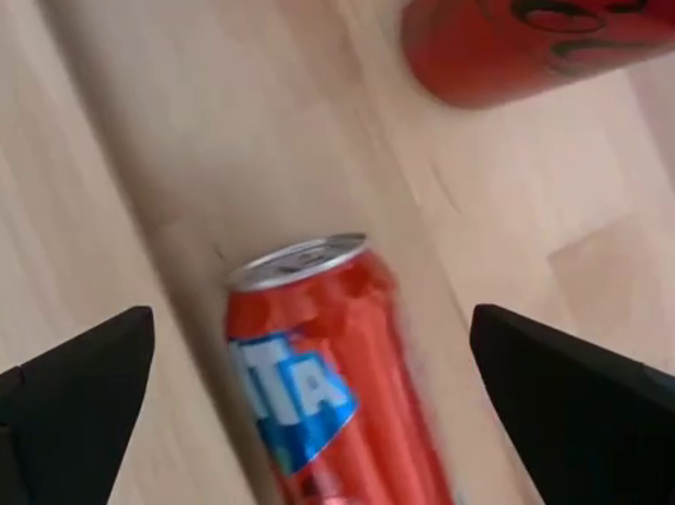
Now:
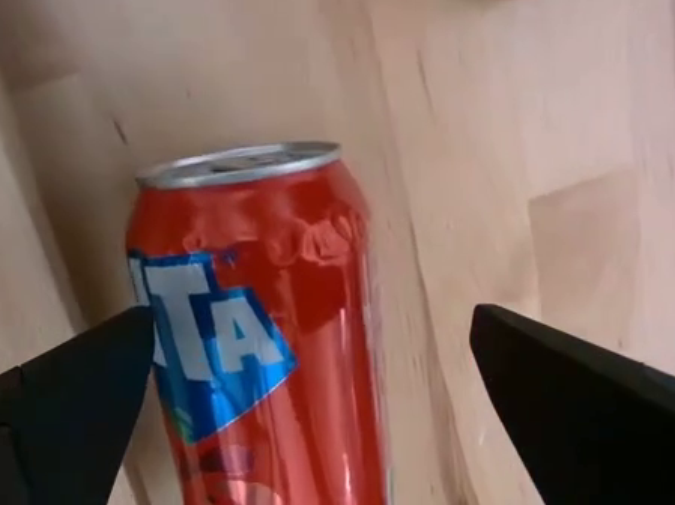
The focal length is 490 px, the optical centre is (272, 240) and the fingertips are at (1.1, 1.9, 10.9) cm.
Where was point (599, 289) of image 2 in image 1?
[631, 320]
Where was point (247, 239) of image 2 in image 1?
[310, 318]
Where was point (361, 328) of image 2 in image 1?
[405, 370]
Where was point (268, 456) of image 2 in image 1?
[350, 475]
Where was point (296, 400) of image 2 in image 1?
[364, 429]
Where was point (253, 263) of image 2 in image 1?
[316, 334]
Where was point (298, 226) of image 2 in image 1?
[346, 302]
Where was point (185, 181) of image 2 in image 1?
[262, 283]
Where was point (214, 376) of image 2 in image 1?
[300, 420]
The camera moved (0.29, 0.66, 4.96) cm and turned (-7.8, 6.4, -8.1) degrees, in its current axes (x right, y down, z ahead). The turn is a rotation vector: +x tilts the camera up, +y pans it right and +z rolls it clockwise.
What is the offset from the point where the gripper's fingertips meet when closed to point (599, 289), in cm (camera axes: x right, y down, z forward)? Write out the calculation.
Same point in image 1: (631, 320)
Lens distortion: small
Corrected for the turn = (631, 320) rotated by (7.8, -6.4, 8.1) degrees = (539, 291)
Shift in x = 539 - 599 = -60 px
Pixels from centre = 539 - 272 = 267 px
Depth = (focal length × move right - pixels from centre × move ahead) / shift = (490 × 0.29 - 267 × 4.96) / (-60) = (142.1 - 1324.32) / (-60) = -1182.22 / (-60) = 19.7 cm
Right of the camera ≈ 13.3 cm
Down from the camera ≈ 2.0 cm
From the fingertips = (right, down, depth) - fingertips = (13.3, 2.0, 19.7) - (1.1, 1.9, 10.9) = (12.2, 0.1, 8.8) cm
Would the fingertips close on that exact spot? no
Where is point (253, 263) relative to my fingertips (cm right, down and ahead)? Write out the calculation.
Same point in image 1: (316, 334)
Lens distortion: small
Corrected for the turn = (316, 334) rotated by (7.8, -6.4, 8.1) degrees = (252, 267)
Shift in y = 267 - 263 = 4 px, too small to triangulate
Estimated depth ≈ 10.1 cm
Right of the camera = (x - centre x) × depth / focal length = (253 - 272) × 10.1 / 490 = -0.4 cm
Down from the camera = (y - centre y) × depth / focal length = (263 - 240) × 10.1 / 490 = 0.5 cm
From the fingertips = (right, down, depth) - fingertips = (-0.4, 0.5, 10.1) - (1.1, 1.9, 10.9) = (-1.5, -1.4, -0.8) cm
Would the fingertips close on that exact spot? maybe
